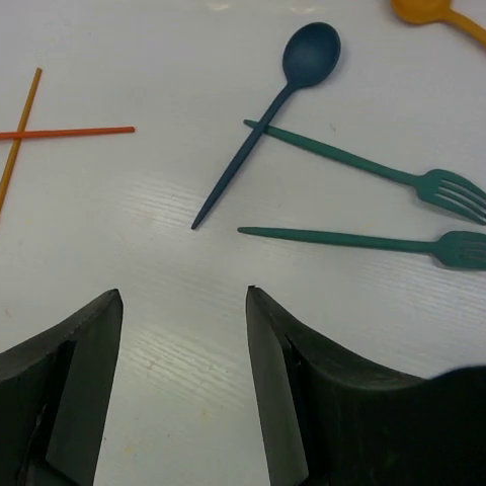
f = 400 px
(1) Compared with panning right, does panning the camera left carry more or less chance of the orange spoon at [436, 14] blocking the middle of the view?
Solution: Less
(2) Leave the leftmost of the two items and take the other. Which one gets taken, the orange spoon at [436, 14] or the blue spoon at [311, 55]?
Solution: The orange spoon
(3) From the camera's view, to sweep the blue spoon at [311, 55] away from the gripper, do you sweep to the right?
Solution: Yes
